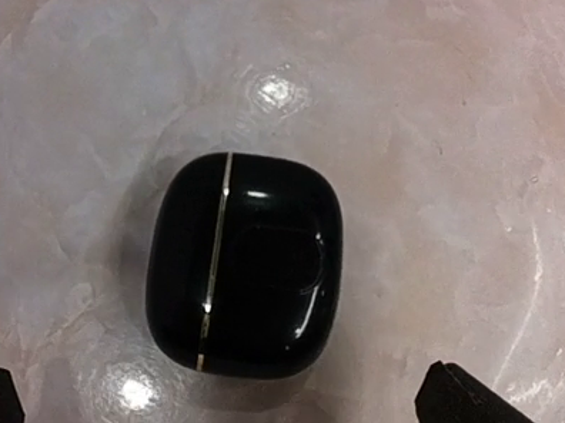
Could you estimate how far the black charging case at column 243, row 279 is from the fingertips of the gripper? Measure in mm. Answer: 27 millimeters.
